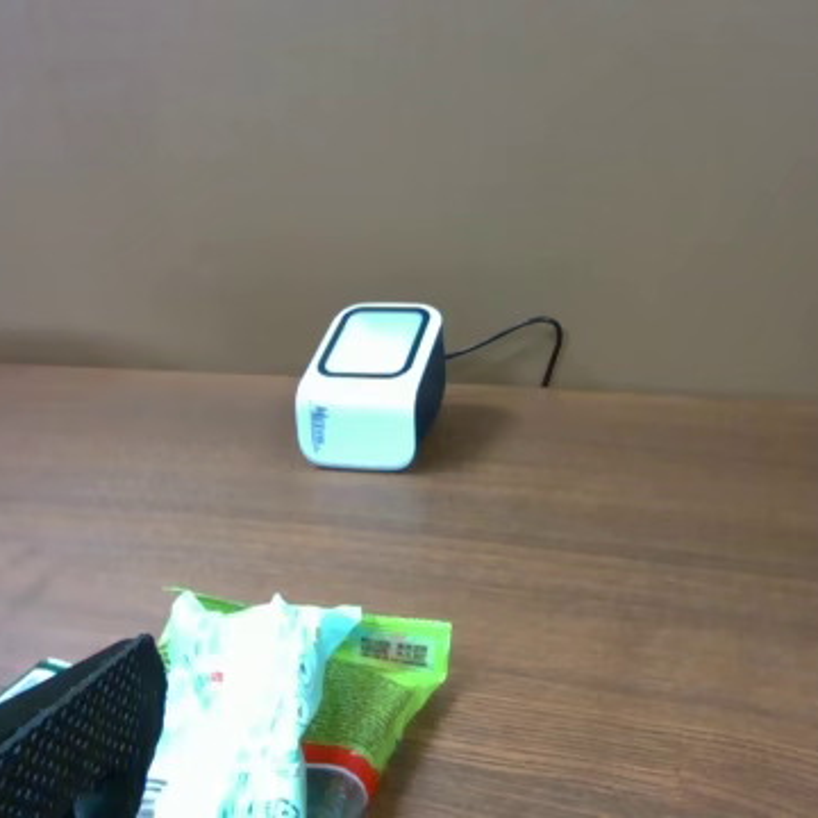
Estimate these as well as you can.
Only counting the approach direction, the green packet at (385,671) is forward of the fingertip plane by 17.1 cm.
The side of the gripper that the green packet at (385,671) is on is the left.
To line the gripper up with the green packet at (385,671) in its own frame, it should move 5.9 cm to the left and 16.7 cm down.
